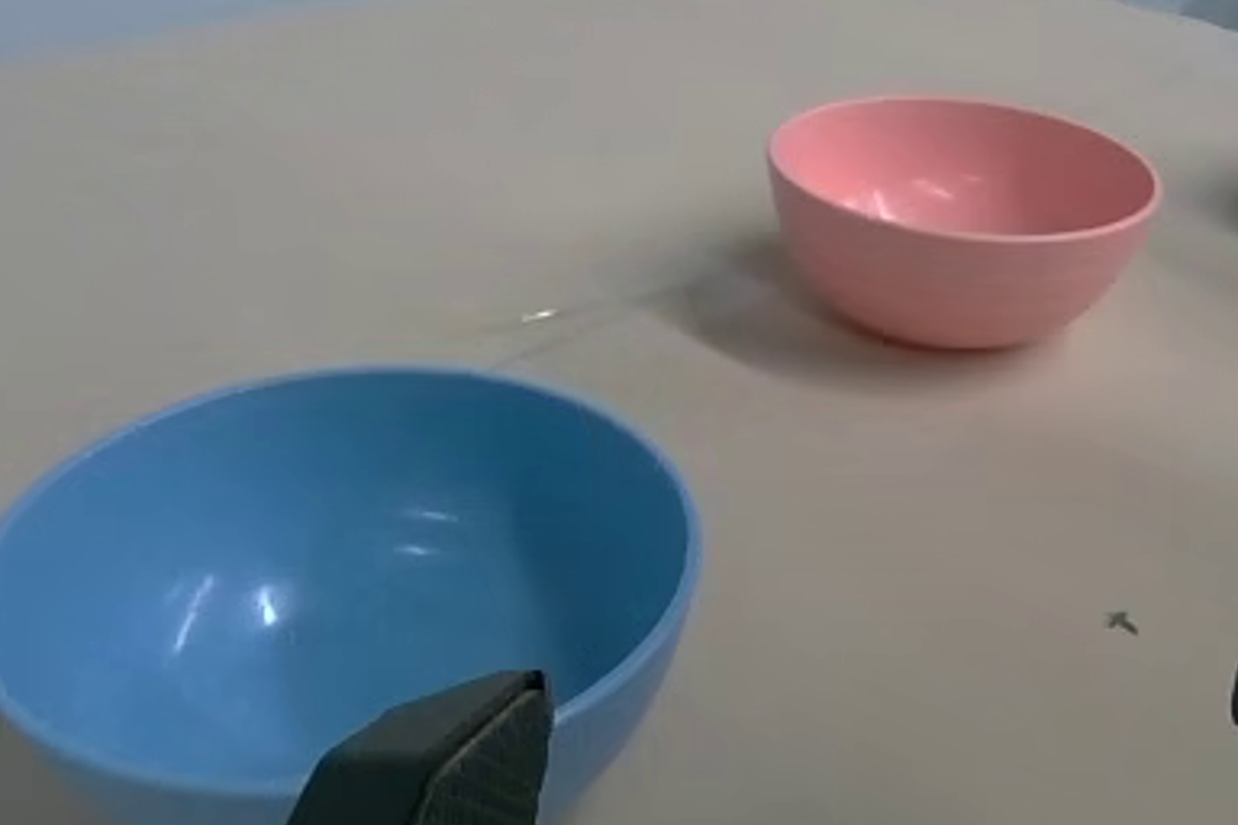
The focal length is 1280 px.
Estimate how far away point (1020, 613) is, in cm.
31.5
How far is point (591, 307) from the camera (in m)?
0.431
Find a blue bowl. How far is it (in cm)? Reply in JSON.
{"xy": [282, 559], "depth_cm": 28.2}
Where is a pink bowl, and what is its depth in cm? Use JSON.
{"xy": [1026, 198], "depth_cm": 46.0}
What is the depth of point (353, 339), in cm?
40.6
